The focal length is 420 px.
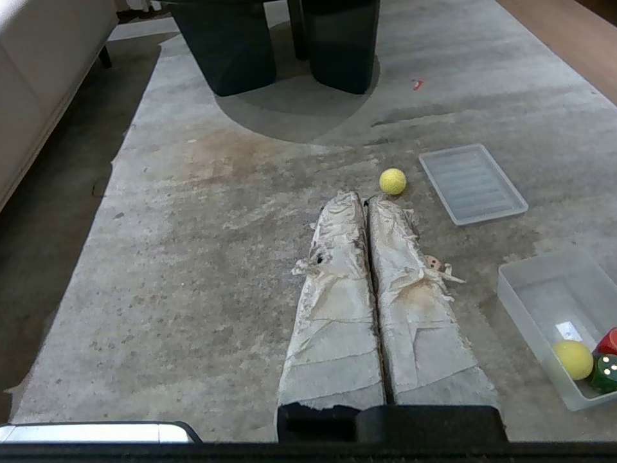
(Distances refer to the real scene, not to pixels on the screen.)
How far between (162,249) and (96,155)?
0.542 metres

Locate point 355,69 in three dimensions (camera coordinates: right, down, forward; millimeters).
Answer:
(149, -516, 1310)

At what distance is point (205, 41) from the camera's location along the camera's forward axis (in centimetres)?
132.6

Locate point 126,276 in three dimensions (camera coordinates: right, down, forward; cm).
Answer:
(-42.3, 10.6, 97.6)

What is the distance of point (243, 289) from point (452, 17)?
150.6 cm

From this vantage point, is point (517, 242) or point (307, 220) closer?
point (517, 242)

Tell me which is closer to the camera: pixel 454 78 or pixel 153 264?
pixel 153 264

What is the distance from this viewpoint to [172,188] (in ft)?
3.848

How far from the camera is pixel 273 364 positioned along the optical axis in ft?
2.543

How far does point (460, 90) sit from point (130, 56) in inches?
55.85

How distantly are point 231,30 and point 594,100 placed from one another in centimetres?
113.7

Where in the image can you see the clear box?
[532,289]

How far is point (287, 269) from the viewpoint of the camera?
3.016 feet

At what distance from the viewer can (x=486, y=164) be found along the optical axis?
1058 millimetres

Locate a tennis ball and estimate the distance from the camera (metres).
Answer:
(573,358), 0.644 metres

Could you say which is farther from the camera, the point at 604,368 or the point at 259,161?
the point at 259,161

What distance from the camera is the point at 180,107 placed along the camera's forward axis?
4.866 feet

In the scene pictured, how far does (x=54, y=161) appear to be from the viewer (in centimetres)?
135.2

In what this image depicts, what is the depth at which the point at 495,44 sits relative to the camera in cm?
150.8

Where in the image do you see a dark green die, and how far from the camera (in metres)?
(609, 373), 0.623 metres
